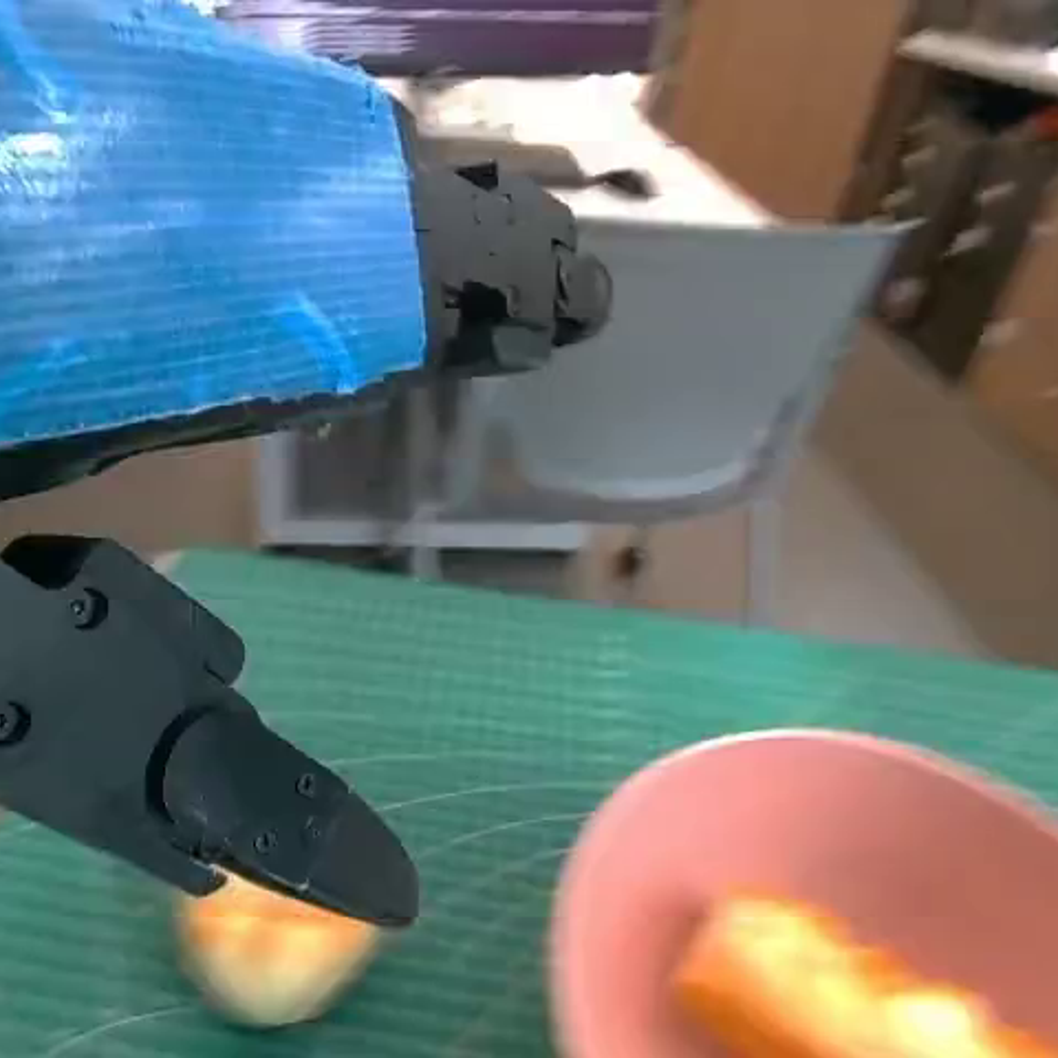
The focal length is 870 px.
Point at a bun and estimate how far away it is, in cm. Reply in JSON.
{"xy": [272, 959], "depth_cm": 27.9}
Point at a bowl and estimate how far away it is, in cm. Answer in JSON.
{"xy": [724, 849], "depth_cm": 30.2}
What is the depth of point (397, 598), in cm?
50.6
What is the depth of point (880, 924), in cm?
29.9
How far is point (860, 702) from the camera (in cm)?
46.3
